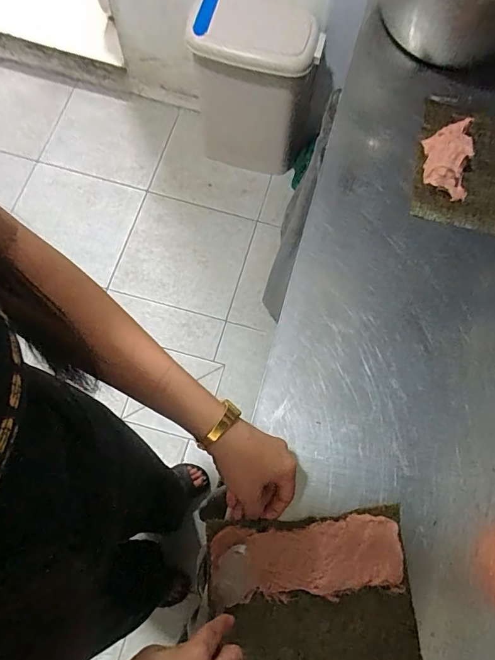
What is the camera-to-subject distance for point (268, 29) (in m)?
1.38

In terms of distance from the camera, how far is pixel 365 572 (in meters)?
0.39

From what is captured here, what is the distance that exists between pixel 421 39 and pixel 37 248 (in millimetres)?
608

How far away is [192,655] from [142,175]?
1546 millimetres

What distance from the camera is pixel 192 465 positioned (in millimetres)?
1196

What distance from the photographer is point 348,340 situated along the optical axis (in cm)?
49.9

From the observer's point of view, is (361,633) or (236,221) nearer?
(361,633)

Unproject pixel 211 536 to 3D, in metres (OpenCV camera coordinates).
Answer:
(-0.035, 0.206, 0.400)

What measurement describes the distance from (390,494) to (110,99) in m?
1.75

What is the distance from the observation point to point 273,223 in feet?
4.98

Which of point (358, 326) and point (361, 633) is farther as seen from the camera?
point (358, 326)

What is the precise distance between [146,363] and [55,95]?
1.76 metres

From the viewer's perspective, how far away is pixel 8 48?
1762 millimetres

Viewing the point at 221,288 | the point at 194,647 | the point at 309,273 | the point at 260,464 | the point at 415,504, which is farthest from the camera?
the point at 221,288

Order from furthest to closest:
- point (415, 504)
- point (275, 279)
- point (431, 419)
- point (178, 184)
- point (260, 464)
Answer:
point (178, 184), point (275, 279), point (431, 419), point (415, 504), point (260, 464)

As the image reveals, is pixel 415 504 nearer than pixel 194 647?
No

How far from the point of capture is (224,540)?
0.39 metres

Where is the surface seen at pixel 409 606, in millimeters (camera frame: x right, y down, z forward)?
(162, 278, 384)

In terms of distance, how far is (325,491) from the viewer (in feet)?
1.39

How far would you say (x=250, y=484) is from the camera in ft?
1.15

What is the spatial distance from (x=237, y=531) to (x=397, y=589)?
171 mm

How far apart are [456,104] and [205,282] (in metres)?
0.95

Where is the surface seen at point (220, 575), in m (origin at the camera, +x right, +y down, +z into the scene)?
(-0.025, 0.234, 0.377)
